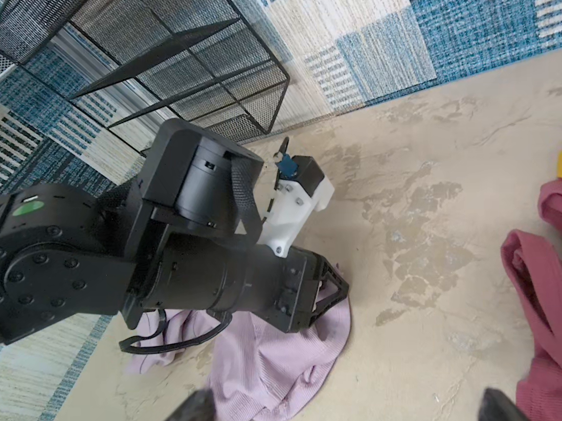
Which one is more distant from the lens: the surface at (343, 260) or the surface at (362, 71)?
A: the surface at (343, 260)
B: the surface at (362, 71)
B
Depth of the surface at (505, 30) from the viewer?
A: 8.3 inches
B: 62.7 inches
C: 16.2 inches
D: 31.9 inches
C
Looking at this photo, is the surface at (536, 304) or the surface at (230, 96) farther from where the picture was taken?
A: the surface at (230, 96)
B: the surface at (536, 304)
A
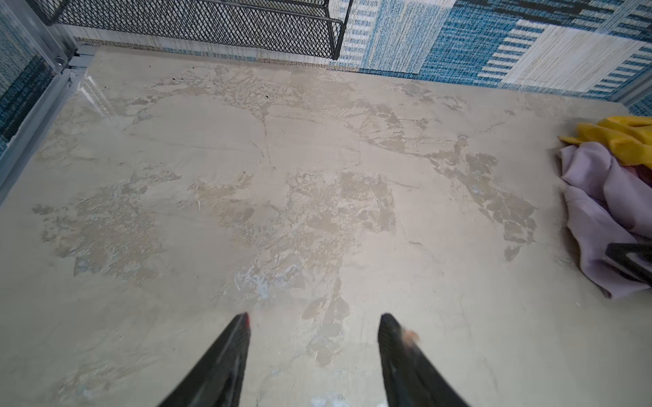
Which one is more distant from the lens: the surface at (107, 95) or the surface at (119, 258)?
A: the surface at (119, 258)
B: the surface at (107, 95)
B
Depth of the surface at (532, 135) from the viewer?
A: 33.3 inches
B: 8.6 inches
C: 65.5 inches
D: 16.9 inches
D
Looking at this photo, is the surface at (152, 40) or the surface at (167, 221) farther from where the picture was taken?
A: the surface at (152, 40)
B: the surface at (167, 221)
A
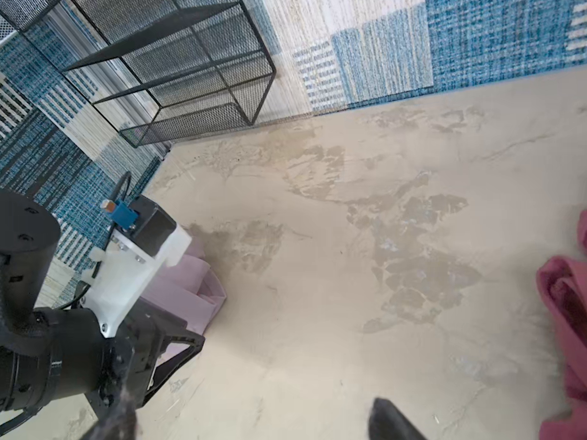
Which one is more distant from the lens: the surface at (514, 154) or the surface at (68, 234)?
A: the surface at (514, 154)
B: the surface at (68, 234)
B
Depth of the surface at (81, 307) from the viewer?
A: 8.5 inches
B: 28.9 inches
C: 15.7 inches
A
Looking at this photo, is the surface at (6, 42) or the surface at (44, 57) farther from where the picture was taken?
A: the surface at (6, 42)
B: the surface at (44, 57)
B
